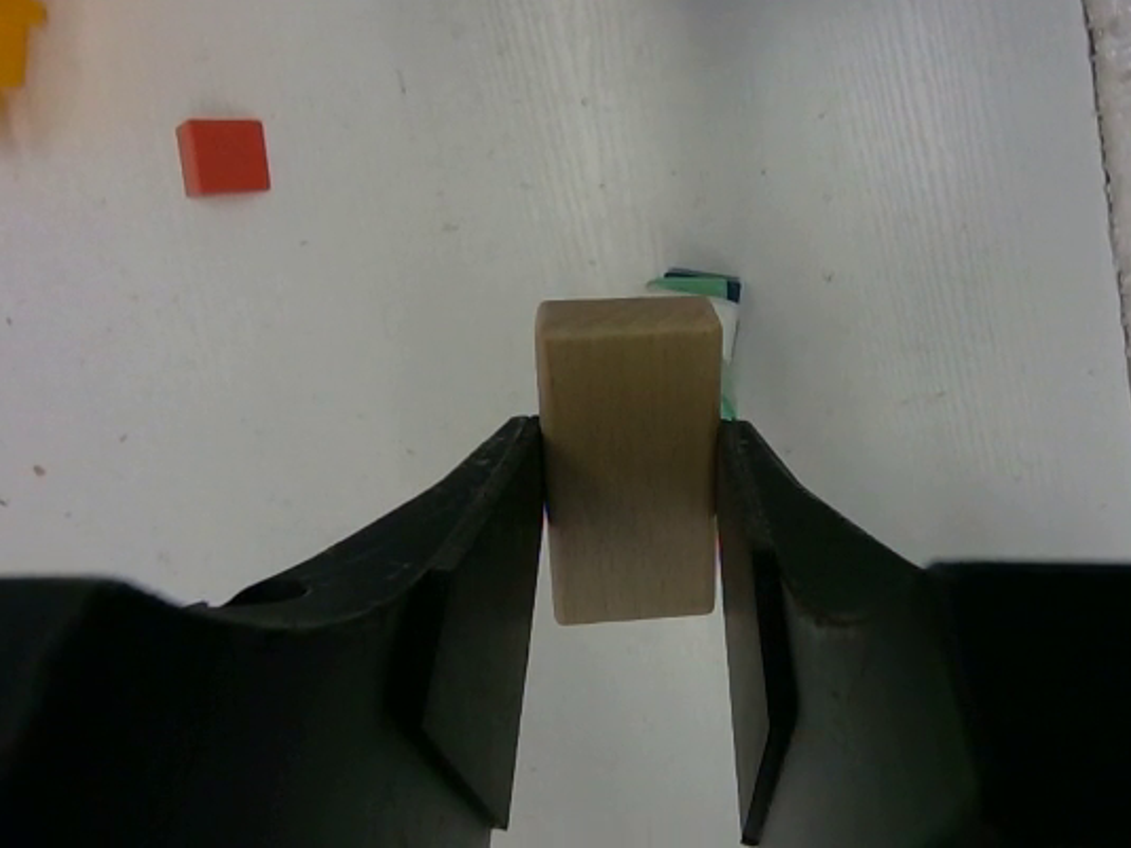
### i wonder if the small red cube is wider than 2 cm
Yes.

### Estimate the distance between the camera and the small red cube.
~34.3 cm.

